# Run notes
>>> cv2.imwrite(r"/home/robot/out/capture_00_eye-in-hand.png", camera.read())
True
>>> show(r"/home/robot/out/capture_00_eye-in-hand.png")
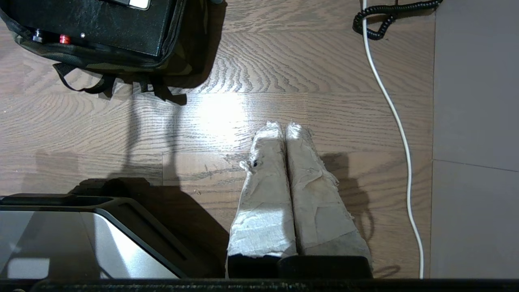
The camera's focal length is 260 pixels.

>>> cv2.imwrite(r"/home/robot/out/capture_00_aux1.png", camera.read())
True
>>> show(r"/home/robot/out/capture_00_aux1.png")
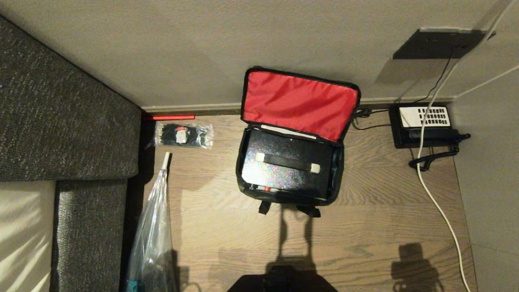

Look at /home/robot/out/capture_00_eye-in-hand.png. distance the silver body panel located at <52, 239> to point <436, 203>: 71.5 centimetres.
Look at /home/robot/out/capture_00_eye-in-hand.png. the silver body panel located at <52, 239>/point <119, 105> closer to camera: The silver body panel located at <52, 239>.
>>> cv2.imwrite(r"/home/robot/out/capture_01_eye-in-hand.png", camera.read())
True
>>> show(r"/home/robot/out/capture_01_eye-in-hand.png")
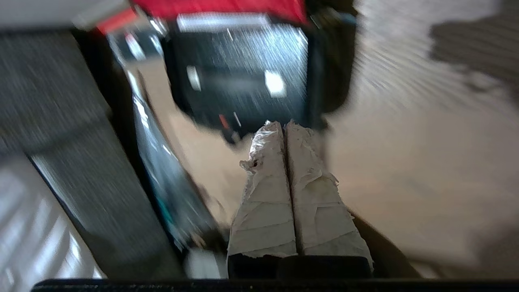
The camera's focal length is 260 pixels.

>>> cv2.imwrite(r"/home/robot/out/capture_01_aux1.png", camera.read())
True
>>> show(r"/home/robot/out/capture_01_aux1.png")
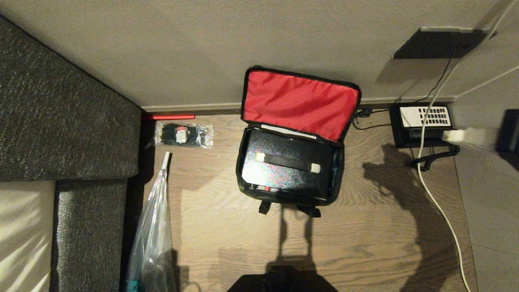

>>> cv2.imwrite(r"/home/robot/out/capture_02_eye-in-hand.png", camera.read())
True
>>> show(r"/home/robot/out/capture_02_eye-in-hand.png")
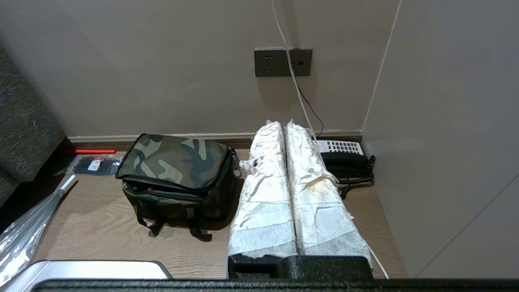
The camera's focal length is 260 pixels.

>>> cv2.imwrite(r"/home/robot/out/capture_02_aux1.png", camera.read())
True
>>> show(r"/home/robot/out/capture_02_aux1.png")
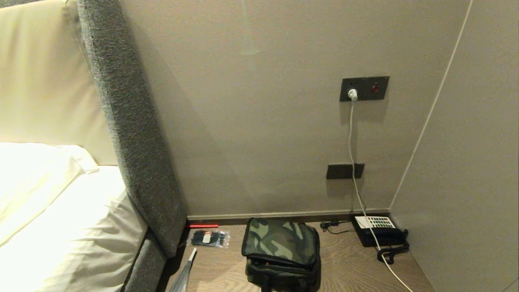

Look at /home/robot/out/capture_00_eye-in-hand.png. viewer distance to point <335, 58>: 56.5 centimetres.
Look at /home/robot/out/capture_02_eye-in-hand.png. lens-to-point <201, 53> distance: 78.3 centimetres.
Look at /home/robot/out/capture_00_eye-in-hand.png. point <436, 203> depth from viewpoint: 56.3 centimetres.
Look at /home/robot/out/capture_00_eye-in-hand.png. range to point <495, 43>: 41.0 centimetres.
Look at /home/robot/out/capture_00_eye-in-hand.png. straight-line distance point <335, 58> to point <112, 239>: 53.4 centimetres.
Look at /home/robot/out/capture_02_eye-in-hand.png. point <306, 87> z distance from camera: 86.6 centimetres.
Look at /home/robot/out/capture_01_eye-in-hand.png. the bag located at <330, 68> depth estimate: 39.7 centimetres.
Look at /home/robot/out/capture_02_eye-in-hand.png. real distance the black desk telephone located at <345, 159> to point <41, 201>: 106.4 centimetres.
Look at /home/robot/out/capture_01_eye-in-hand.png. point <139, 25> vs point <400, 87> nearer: Point <400, 87>.
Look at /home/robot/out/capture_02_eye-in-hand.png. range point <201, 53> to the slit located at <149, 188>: 42.4 centimetres.
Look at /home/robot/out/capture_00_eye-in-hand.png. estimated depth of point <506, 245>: 39.2 centimetres.
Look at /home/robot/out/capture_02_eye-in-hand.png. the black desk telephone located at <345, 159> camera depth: 89.6 centimetres.
